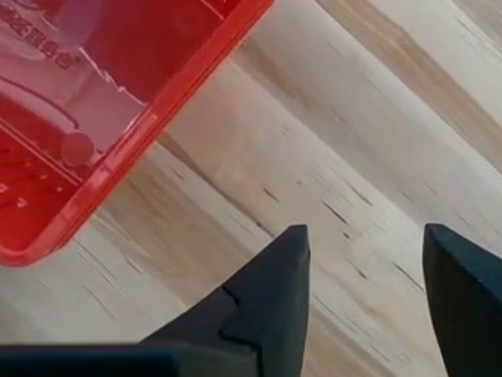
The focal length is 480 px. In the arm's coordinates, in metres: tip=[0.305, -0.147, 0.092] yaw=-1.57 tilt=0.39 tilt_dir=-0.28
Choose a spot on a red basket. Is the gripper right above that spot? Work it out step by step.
Red basket: at (50, 13)
Spot straight below the gripper: (322, 209)
Gap right in the image ≈ -0.112 m
Gap up in the image ≈ 0.080 m
Image right, in the arm's axes = (cos(yaw), sin(yaw)) = (cos(-1.57), sin(-1.57)) = (0.001, -1.000)
Image up, in the arm's axes = (-sin(yaw), cos(yaw)) = (1.000, 0.001)
Move = gap right × image right + gap up × image up = -0.112 × (0.001, -1.000) + 0.080 × (1.000, 0.001) = (0.080, 0.112) m
Goal = tip + move = (0.305, -0.147) + (0.080, 0.112) = (0.385, -0.035) m
Length of the move = √(0.080² + 0.112²) = 0.138 m
Lined up (within 0.02 m)? 0.138 ≥ 0.02, so no
